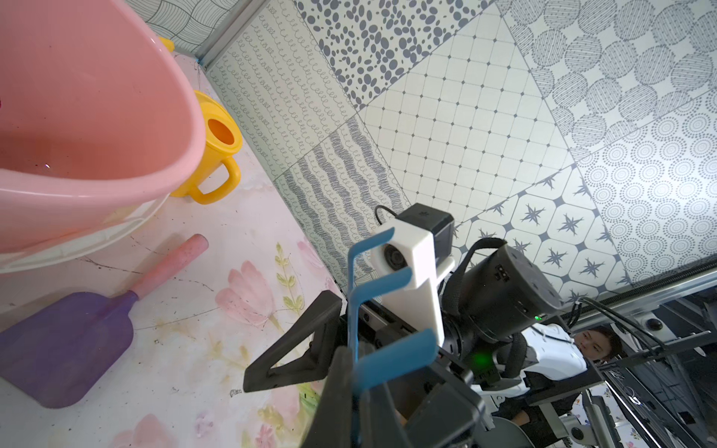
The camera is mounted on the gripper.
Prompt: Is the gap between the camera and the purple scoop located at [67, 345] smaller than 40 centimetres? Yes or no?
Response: Yes.

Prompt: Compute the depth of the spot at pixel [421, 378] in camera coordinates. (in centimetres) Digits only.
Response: 15.3

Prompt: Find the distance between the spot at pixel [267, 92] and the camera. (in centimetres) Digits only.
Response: 65.8

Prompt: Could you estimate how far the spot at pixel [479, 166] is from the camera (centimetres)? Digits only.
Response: 57.9

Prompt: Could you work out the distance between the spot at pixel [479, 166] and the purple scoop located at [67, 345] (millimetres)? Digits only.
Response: 683

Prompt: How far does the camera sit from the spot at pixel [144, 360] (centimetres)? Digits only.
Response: 26.2

